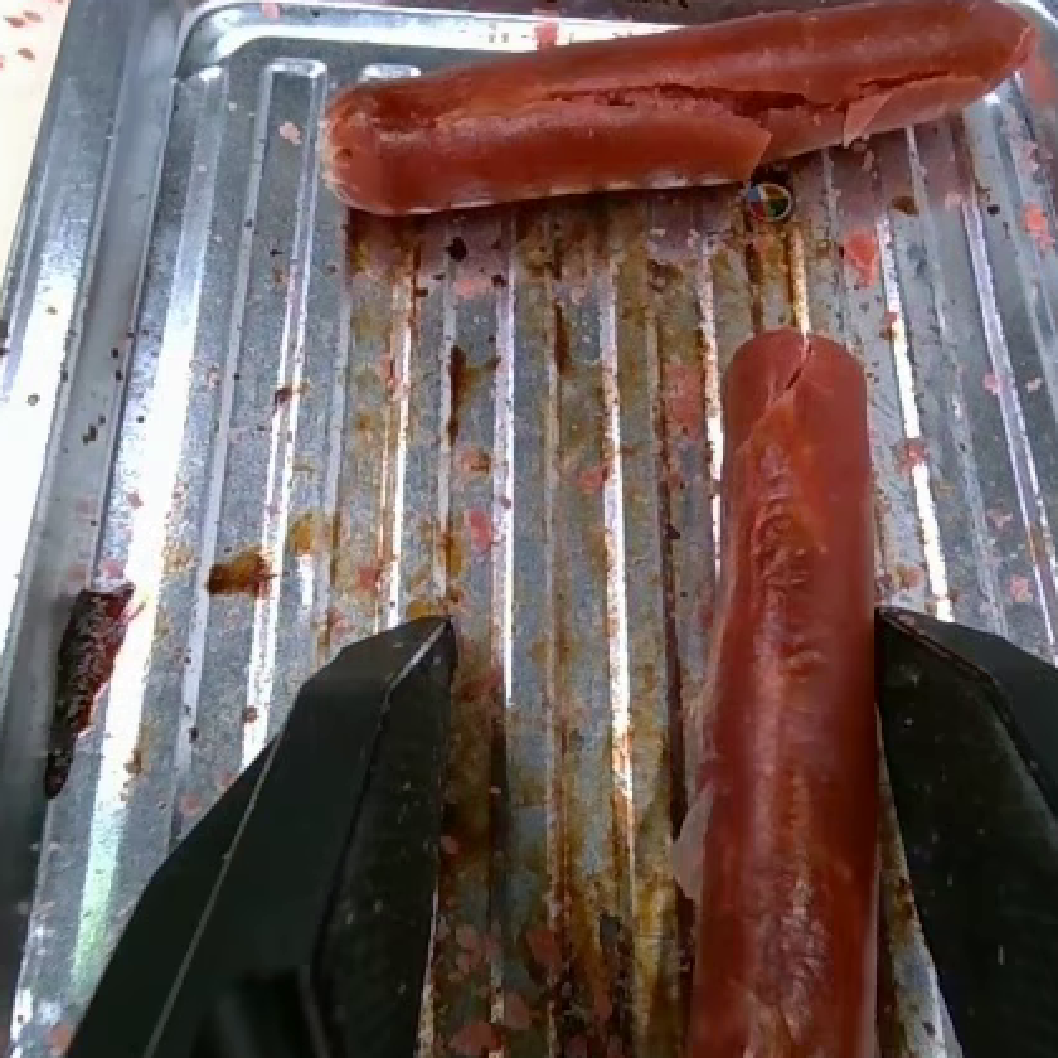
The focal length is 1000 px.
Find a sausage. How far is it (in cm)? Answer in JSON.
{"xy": [686, 107], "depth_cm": 12.1}
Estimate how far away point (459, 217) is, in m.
0.125
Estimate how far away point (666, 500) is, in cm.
11.4
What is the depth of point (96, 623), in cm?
10.0
